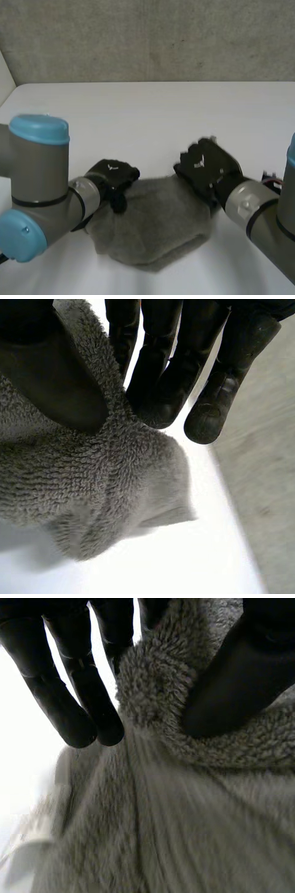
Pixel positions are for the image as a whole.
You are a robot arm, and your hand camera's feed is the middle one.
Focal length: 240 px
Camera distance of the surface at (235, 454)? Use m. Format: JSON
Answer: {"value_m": 0.690}
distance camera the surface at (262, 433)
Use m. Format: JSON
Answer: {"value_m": 0.660}
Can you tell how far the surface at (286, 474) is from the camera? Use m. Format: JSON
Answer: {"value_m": 0.618}
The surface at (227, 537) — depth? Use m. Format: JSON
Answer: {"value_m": 0.582}
